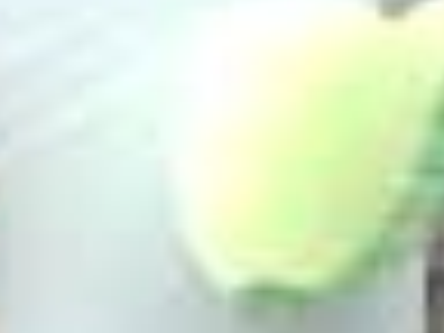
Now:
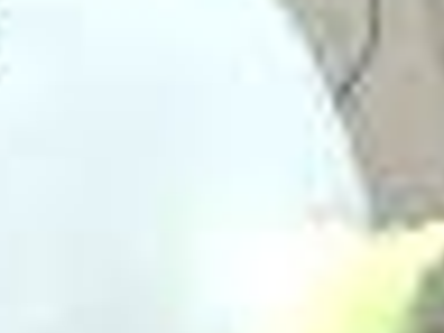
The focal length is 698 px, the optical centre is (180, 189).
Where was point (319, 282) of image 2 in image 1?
[307, 77]
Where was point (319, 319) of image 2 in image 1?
[309, 129]
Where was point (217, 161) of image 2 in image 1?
out of view
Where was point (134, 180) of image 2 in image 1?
out of view
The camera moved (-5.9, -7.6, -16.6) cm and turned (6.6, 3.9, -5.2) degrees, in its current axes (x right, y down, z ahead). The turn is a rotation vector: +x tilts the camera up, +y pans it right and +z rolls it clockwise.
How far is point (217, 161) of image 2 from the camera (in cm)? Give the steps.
Same point in image 1: out of view, so can't triangulate
Depth by eye: about 48.8 cm
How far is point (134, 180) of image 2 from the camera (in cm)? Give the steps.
Same point in image 1: out of view, so can't triangulate
Depth by eye: about 45.1 cm
